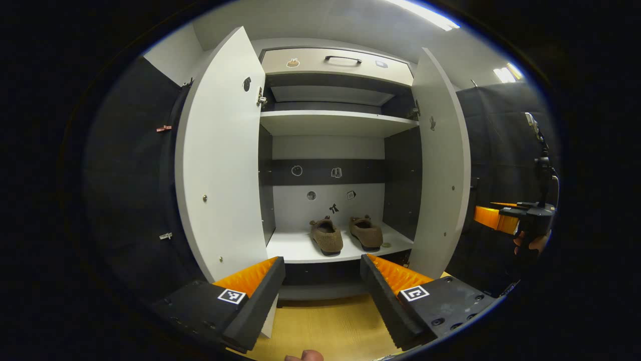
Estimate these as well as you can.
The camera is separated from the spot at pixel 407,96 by 41.9 centimetres.
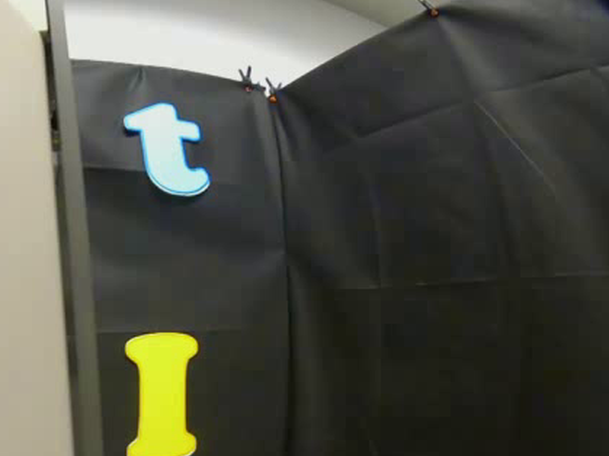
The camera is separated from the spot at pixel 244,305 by 118.2 centimetres.
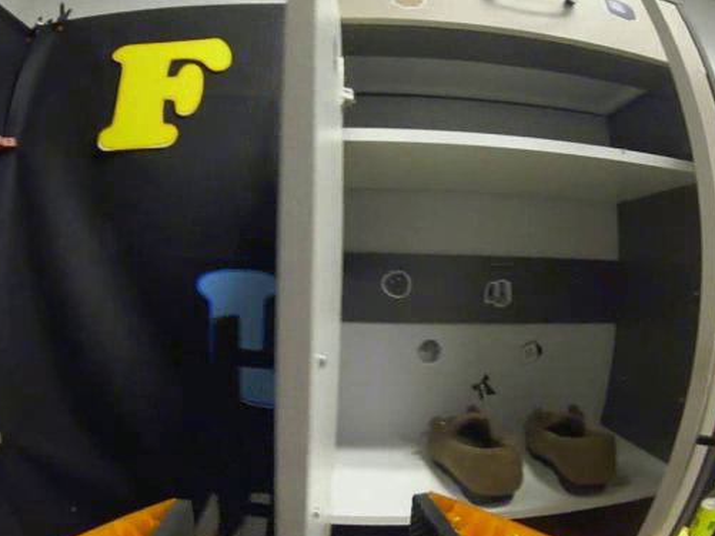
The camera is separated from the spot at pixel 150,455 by 82.5 centimetres.
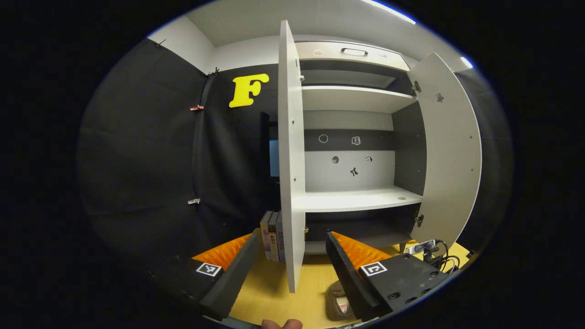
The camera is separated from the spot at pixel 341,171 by 70.9 centimetres.
